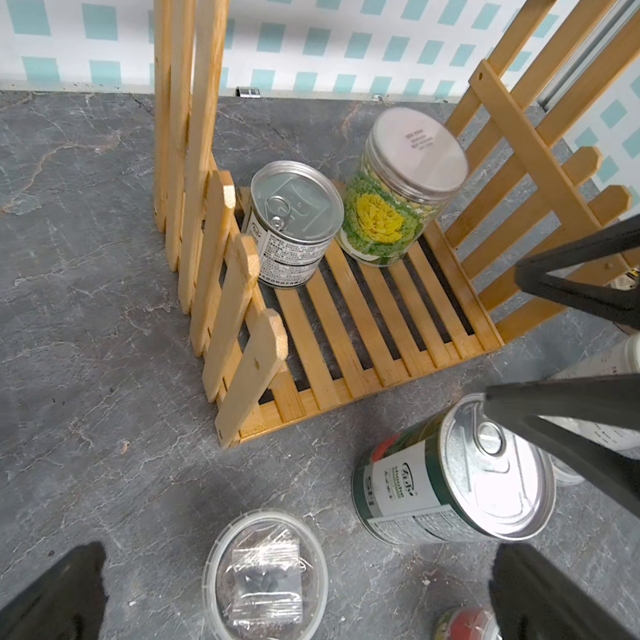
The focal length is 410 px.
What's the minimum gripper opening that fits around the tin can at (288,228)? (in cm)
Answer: 6.8
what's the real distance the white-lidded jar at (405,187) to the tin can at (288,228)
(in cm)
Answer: 9.4
